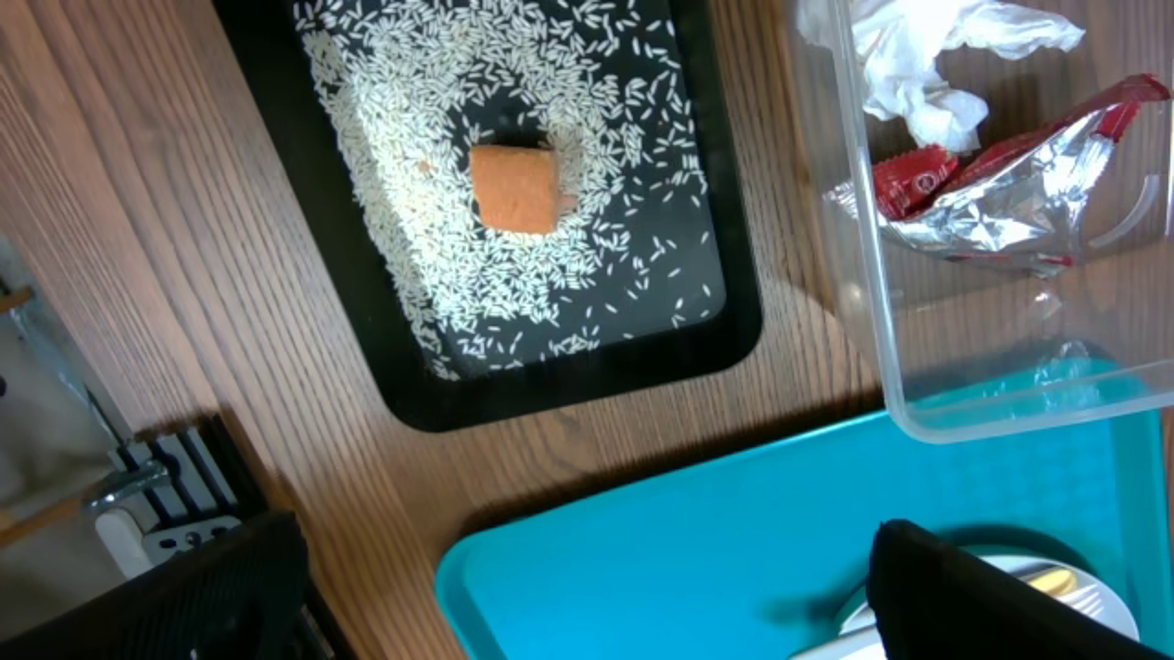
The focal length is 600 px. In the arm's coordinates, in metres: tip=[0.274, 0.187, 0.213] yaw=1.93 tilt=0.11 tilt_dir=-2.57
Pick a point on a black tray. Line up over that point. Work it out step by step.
Black tray: at (670, 356)
Spot straight below the gripper: (597, 251)
Gap right in the picture ≈ 0.038 m
Gap up in the picture ≈ -0.052 m
Picture right, in the arm's axes = (cos(yaw), sin(yaw)) = (cos(1.93), sin(1.93)) = (-0.352, 0.936)
Picture up, in the arm's axes = (-sin(yaw), cos(yaw)) = (-0.936, -0.352)
Move = gap right · picture right + gap up · picture up = 0.038 · (-0.352, 0.936) + (-0.052) · (-0.936, -0.352) = (0.035, 0.054) m
New position = tip + move = (0.274, 0.187) + (0.035, 0.054) = (0.309, 0.241) m
Distance to move = √(0.035² + 0.054²) = 0.064 m
Already lined up (within 0.02 m)? 0.064 ≥ 0.02, so no
